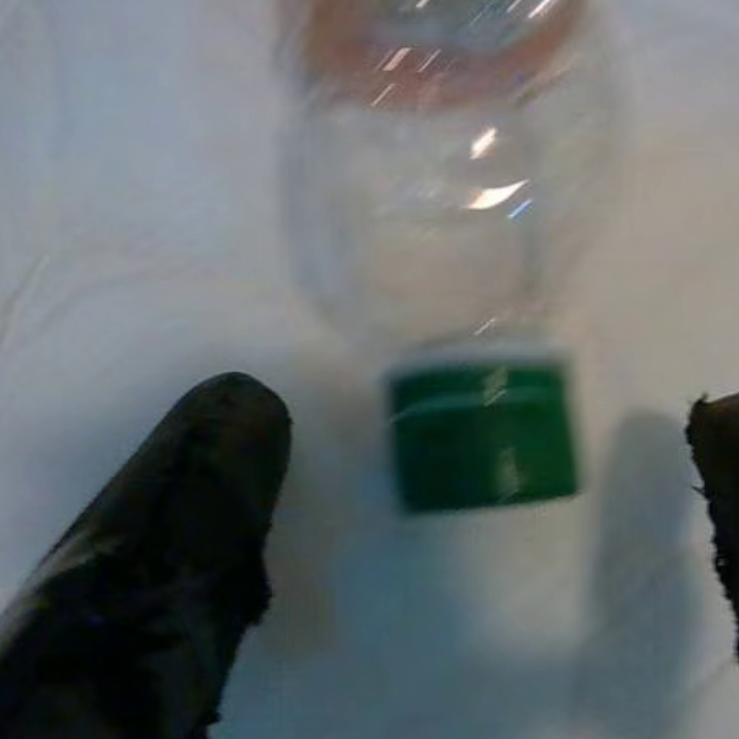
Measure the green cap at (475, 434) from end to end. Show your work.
Actual size ≈ 2.8 cm
Edges: (394, 442), (569, 426)
Size in the image = √((569 − 394)² + (442 − 426)²) = 176 px
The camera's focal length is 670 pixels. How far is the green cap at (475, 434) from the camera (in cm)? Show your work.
Depth = focal length × actual size / size in the image = 670 × 2.8 / 176 = 10.7 cm
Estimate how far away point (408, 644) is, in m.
0.11
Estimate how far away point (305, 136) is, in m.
0.13
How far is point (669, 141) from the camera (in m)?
0.15
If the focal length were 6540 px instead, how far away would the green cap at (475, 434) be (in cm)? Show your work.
Depth = focal length × actual size / size in the image = 6540 × 2.8 / 176 = 104.0 cm
